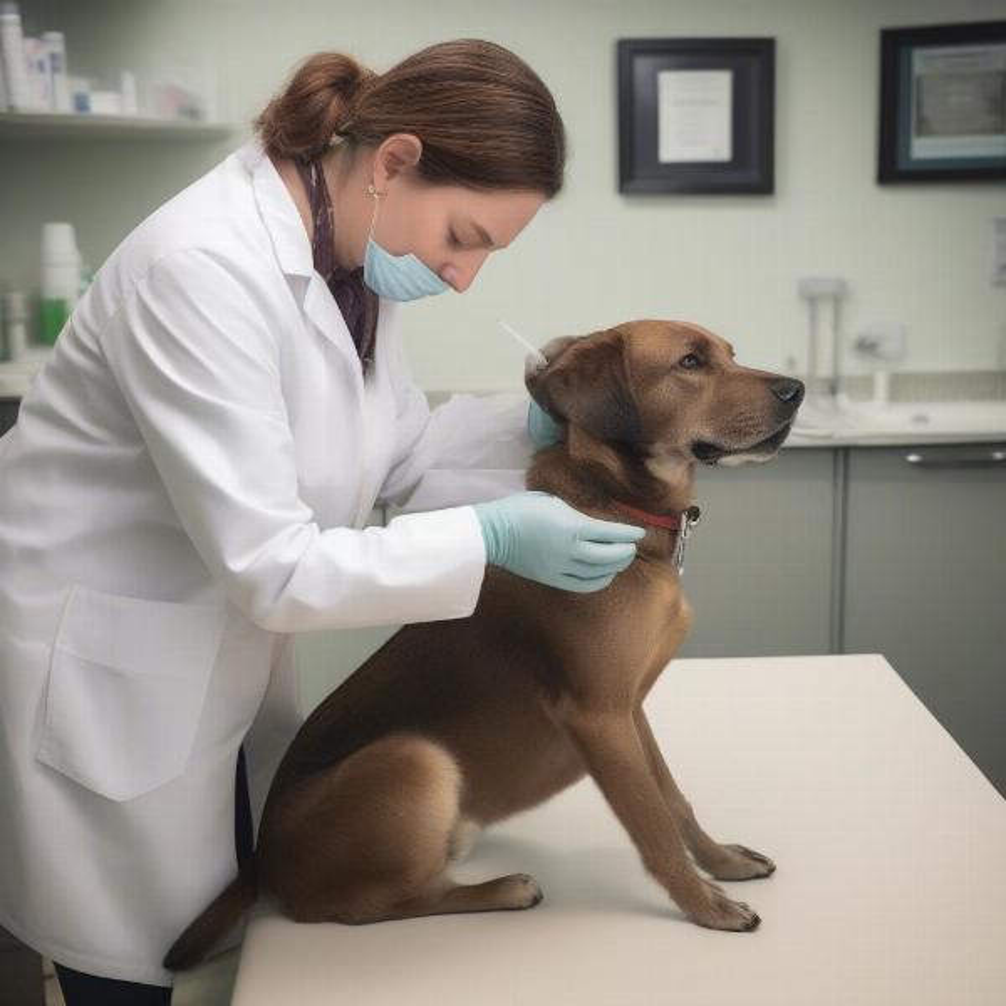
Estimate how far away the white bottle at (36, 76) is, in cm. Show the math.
Endpoints: (36, 35), (40, 110)
Actual span ≈ 17.2 cm
Span in pixels = √((40 - 36)² + (110 - 35)²) = 75 px
Focal length ≈ 1290 px
Depth = focal length × actual span / span in pixels = 1290 × 17.2 / 75 = 295.8 cm
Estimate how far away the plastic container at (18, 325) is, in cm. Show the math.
Endpoints: (15, 290), (18, 360)
Actual span ≈ 16.8 cm
Span in pixels = √((18 - 15)² + (360 - 290)²) = 70 px
Depth = focal length × actual span / span in pixels = 1290 × 16.8 / 70 = 309.6 cm
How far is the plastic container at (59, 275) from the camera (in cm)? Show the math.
Endpoints: (53, 222), (53, 343)
Actual span ≈ 29.0 cm
Span in pixels = 343 - 222 = 121 px
Depth = focal length × actual span / span in pixels = 1290 × 29.0 / 121 = 309.2 cm
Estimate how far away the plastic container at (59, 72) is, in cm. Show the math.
Endpoints: (52, 31), (63, 113)
Actual span ≈ 18.7 cm
Span in pixels = √((63 - 52)² + (113 - 31)²) = 83 px
Depth = focal length × actual span / span in pixels = 1290 × 18.7 / 83 = 290.6 cm
